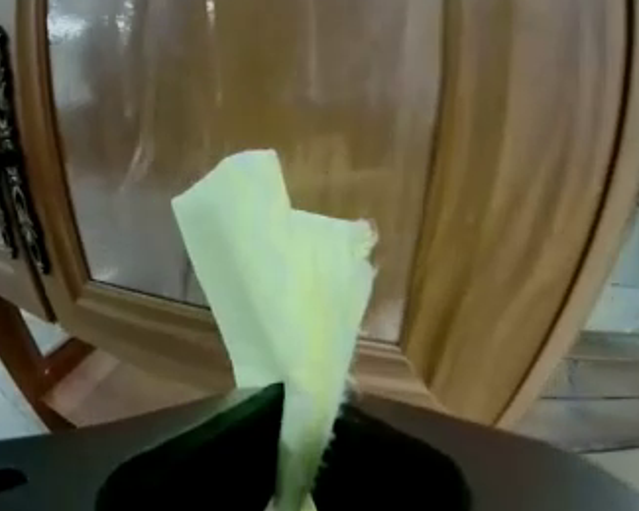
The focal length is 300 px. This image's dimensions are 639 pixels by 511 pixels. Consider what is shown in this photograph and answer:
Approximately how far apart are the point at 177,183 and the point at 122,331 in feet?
0.33

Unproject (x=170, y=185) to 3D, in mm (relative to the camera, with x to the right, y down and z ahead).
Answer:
(-58, -27, 104)

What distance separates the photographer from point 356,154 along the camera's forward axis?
8.5 centimetres

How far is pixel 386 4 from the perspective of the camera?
0.07 meters

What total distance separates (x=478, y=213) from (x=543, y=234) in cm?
2.1

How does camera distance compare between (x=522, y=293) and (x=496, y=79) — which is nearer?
(x=496, y=79)

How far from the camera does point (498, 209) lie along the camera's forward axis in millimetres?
79

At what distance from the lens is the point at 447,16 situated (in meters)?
0.06

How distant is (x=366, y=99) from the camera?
0.08 meters

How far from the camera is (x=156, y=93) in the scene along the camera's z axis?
0.293 ft

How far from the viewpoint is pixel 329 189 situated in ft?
0.30

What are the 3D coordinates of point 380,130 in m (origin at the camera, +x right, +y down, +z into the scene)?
(0.018, -0.036, 0.081)

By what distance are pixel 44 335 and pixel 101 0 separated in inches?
21.34

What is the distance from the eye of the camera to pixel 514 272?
0.09 m

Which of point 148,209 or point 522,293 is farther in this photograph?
point 148,209

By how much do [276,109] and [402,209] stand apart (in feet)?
0.16

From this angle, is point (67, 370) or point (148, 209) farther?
point (67, 370)

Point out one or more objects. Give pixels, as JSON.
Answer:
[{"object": "yellow-green cloth", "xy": [268, 303]}]
